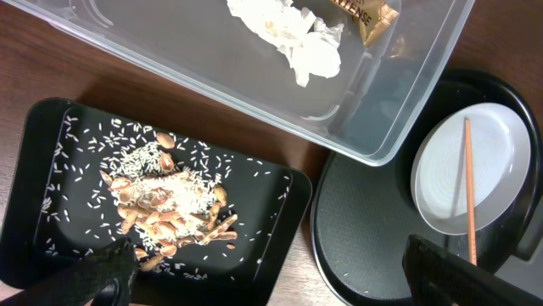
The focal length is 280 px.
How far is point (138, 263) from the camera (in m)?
0.314
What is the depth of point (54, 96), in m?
0.264
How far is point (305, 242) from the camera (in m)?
0.365
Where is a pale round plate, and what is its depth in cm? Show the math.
Pixel: (501, 139)
Endpoints: (422, 216), (520, 118)
Span in the image = √((520 − 422)² + (216 − 118)²) = 139 px
True span ≈ 18.4 cm
Depth = focal length × true span / span in the image = 280 × 18.4 / 139 = 37.1 cm
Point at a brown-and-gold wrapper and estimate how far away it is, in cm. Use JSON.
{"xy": [374, 15], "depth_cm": 28.1}
